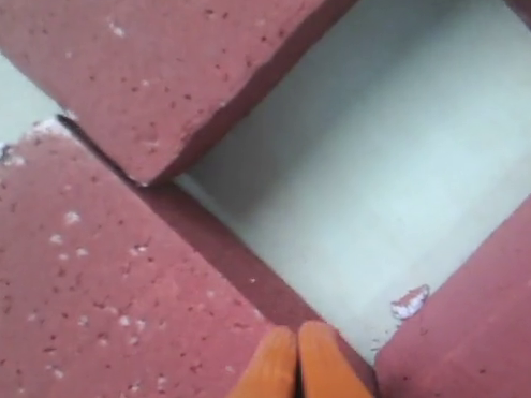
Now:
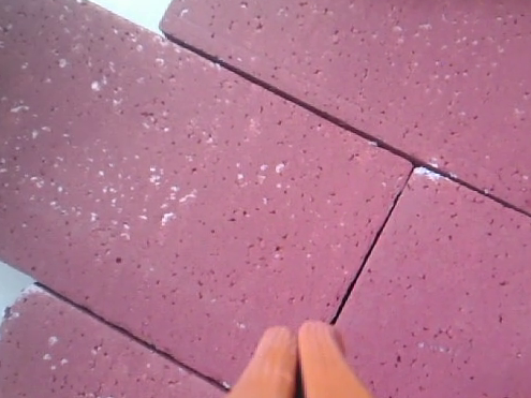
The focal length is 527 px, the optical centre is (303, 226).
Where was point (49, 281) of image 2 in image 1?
[83, 120]
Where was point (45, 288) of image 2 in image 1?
[76, 130]
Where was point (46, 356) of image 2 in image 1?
[56, 238]
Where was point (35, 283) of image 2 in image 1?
[60, 118]
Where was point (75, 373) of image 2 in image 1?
[96, 275]
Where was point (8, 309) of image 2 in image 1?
[6, 148]
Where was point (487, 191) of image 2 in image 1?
out of view
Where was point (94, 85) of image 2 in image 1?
out of view
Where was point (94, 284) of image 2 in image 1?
[154, 152]
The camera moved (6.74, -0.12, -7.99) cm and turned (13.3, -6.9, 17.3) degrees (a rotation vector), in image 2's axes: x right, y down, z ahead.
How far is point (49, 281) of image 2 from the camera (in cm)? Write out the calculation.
In image 1: (83, 120)
Lens distortion: small
With the camera's turn undone = (83, 120) rotated by (-13.3, 6.9, -17.3) degrees = (152, 301)
Shift in x = 152 - 49 = 103 px
Pixels from centre = 152 - 303 = -151 px
Depth = (focal length * move right - pixels from centre * move ahead) / shift = (527 * 6.74 - (-151) * (-7.99)) / 103 = (3551.98 - 1206.49) / 103 = 2345.49 / 103 = 22.8 cm
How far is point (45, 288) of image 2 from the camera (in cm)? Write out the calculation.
In image 1: (76, 130)
Lens distortion: small
With the camera's turn undone = (76, 130) rotated by (-13.3, 6.9, -17.3) degrees = (148, 312)
Shift in x = 148 - 45 = 103 px
Pixels from centre = 148 - 303 = -155 px
Depth = (focal length * move right - pixels from centre * move ahead) / shift = (527 * 6.74 - (-155) * (-7.99)) / 103 = (3551.98 - 1238.45) / 103 = 2313.53 / 103 = 22.5 cm
